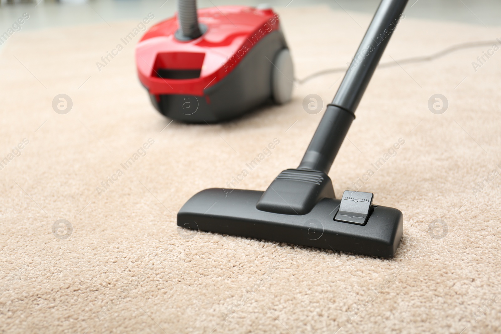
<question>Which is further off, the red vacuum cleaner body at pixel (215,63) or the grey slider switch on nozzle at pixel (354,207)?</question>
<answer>The red vacuum cleaner body</answer>
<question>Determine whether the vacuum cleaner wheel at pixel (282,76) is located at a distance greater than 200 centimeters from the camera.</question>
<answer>No</answer>
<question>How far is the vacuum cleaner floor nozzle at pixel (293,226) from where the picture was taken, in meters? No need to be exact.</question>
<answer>0.72 meters</answer>
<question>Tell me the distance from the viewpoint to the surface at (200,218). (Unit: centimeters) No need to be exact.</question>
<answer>77 centimeters</answer>
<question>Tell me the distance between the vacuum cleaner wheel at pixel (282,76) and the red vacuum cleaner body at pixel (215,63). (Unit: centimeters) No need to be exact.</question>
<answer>19 centimeters</answer>
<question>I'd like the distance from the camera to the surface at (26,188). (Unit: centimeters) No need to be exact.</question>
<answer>91 centimeters</answer>
